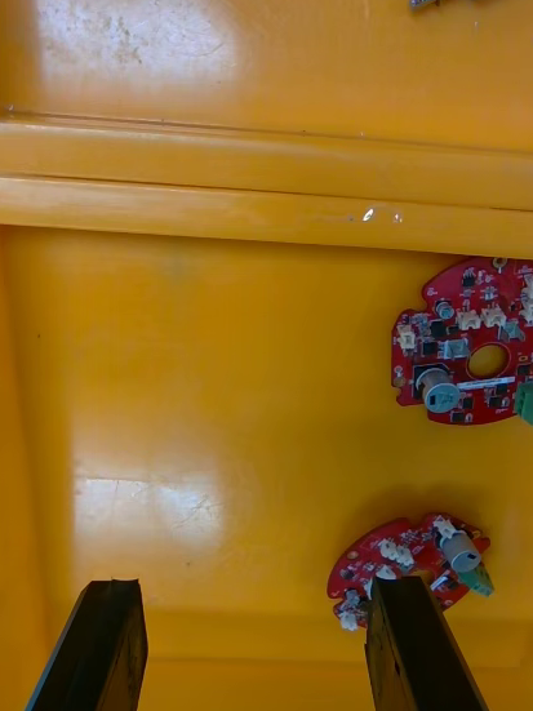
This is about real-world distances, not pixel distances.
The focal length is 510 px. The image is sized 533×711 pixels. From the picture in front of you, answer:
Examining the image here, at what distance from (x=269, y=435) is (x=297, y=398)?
0.083ft

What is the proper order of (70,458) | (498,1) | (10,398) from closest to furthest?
(498,1) < (10,398) < (70,458)

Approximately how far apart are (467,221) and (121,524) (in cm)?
22.9

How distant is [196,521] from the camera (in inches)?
10.92

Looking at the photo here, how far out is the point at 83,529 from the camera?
0.278 m

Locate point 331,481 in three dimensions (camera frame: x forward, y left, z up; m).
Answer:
(0.269, -0.034, -0.067)

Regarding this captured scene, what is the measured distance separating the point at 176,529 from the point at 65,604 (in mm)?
89

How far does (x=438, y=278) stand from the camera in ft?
0.723

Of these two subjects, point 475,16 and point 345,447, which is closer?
point 475,16

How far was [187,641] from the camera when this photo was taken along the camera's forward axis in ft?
1.017

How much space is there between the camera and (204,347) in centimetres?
24.1

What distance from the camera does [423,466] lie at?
26.7 cm

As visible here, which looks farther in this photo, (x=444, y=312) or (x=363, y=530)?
(x=363, y=530)

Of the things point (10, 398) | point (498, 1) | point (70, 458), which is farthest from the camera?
point (70, 458)

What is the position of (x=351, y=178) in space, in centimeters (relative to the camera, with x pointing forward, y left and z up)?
(15.4, -2.6, 5.4)

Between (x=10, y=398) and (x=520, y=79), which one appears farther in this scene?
(x=10, y=398)

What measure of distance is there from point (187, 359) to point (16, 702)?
213 millimetres

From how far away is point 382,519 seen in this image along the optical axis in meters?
0.279

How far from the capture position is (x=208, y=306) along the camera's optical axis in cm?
23.4

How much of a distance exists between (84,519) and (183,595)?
0.248ft

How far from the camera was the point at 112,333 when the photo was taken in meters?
0.237

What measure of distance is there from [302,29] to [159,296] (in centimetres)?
12.3

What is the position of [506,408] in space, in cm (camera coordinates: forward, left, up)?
(25.2, -11.9, -2.6)
